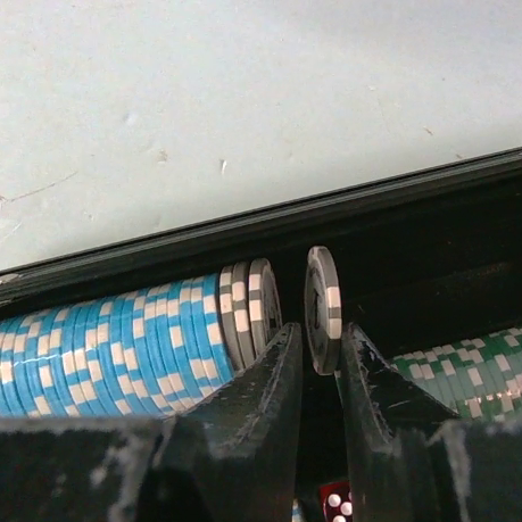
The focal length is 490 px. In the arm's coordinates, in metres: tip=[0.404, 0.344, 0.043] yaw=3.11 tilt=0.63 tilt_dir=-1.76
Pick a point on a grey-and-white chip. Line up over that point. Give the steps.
Grey-and-white chip: at (324, 301)
Where the gripper would land: (317, 332)
Error right in the picture ~ 0.001 m
Error up in the picture ~ 0.015 m
Picture right, in the arm's axes = (cos(yaw), sin(yaw)) = (cos(3.11), sin(3.11)) = (-1.000, 0.032)
Picture up, in the arm's axes = (-sin(yaw), cos(yaw)) = (-0.032, -1.000)
Move = error right * picture right + error up * picture up = 0.001 * (-1.000, 0.032) + 0.015 * (-0.032, -1.000) = (-0.001, -0.015) m
New position = tip + move = (0.404, 0.344) + (-0.001, -0.015) = (0.403, 0.329) m
Distance to move = sqrt((-0.001)**2 + (-0.015)**2) = 0.015 m
Already lined up (within 0.02 m)? 0.015 < 0.02, so yes
